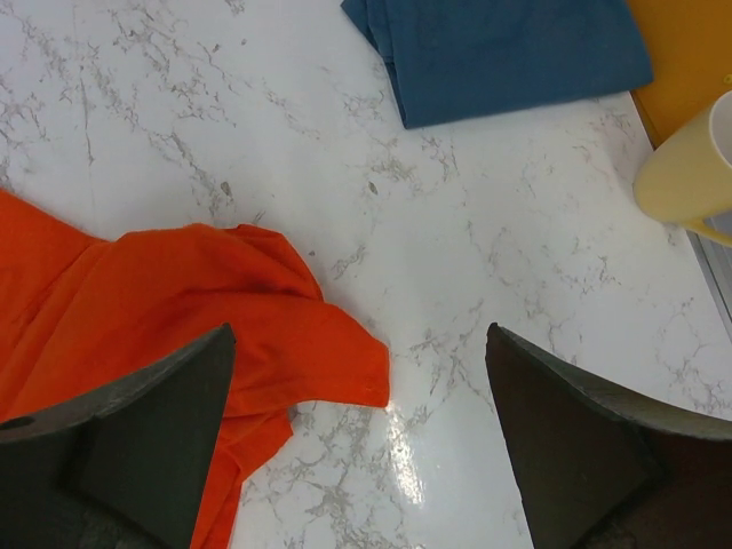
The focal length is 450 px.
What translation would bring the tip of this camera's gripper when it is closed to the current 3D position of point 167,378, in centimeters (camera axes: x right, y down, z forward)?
(-4.3, 0.3, -4.8)

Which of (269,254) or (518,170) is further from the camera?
(518,170)

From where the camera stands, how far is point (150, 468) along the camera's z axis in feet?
0.302

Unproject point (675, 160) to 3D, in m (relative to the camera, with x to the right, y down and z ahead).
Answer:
(0.250, -0.092, 0.355)

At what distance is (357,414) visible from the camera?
1.160 ft

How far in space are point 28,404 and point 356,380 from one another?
0.225 meters

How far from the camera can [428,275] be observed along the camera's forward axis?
0.384m

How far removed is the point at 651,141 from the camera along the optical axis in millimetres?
434

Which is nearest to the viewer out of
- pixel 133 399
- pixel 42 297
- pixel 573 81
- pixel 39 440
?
pixel 39 440

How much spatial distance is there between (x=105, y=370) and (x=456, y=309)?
0.270 m

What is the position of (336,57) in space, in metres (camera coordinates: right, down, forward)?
(-0.026, -0.210, 0.429)

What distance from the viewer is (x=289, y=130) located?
0.408 m

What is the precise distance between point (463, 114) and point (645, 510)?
38.9 centimetres

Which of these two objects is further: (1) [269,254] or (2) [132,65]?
(2) [132,65]

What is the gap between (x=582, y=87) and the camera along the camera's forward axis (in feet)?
1.353

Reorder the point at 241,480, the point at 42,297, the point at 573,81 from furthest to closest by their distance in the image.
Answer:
1. the point at 573,81
2. the point at 42,297
3. the point at 241,480

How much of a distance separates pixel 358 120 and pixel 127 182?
8.35 inches

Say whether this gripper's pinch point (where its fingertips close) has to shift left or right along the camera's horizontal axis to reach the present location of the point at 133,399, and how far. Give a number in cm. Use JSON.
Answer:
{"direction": "left", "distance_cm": 4.4}

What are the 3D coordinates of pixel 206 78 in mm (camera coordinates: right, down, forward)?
(-147, -184, 414)

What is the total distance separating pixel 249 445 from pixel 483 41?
411 mm

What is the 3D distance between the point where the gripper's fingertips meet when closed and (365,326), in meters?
0.222

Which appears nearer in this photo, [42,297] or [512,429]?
[512,429]

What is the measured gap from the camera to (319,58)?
16.83 inches

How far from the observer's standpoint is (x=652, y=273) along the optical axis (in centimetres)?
39.9

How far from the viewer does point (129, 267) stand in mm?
316

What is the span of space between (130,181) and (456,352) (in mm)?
316

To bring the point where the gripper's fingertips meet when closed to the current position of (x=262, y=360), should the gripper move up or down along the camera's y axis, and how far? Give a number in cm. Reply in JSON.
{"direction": "down", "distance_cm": 4.0}
